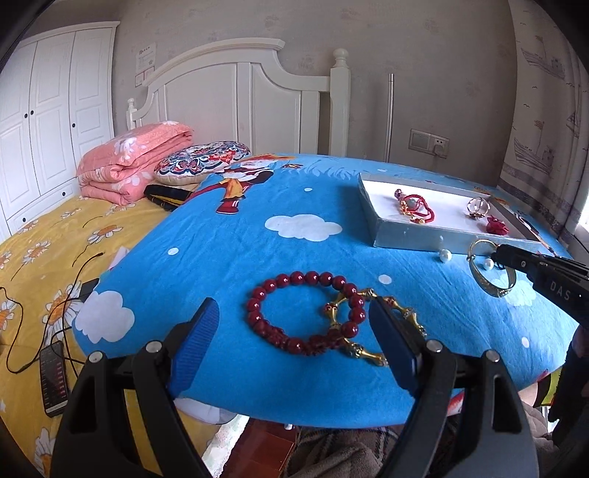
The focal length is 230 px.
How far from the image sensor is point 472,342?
0.122 metres

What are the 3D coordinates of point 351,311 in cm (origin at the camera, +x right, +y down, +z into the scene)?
(4.0, 4.8, 14.9)

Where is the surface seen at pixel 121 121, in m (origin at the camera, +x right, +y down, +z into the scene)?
(-1.450, -1.016, 1.294)

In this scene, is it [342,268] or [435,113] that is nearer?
[342,268]

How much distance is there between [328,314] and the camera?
0.158 metres

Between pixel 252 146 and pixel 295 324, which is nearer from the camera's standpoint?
pixel 295 324

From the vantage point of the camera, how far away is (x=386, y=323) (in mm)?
92

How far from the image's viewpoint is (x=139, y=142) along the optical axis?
2.521ft

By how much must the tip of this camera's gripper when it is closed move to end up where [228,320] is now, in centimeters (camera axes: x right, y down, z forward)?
(-4.7, 2.2, 2.2)

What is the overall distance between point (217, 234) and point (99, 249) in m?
0.532

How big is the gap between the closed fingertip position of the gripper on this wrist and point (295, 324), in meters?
0.032

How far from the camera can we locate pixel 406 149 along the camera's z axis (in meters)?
0.805

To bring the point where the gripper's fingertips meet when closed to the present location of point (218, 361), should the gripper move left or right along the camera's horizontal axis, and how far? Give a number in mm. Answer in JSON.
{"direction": "left", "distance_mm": 47}

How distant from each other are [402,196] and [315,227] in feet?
0.519

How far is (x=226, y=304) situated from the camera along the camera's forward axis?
0.543 feet

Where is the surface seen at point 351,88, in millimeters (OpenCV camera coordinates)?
(235, -630, 758)

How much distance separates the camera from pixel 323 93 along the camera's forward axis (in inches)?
30.66

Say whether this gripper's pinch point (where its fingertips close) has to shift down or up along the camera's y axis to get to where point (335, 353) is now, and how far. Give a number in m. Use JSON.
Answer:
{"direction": "down", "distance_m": 0.037}

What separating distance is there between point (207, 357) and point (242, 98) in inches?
42.67

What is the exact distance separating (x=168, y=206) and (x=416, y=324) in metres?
0.776

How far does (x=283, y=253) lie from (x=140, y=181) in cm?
90.7

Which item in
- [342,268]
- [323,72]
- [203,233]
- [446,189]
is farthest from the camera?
[323,72]

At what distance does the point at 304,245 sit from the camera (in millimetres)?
233

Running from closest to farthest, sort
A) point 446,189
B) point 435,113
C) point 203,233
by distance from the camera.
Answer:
1. point 203,233
2. point 446,189
3. point 435,113

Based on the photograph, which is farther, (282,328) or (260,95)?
(260,95)

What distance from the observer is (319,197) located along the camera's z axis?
33.8cm

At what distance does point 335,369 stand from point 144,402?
0.111 metres
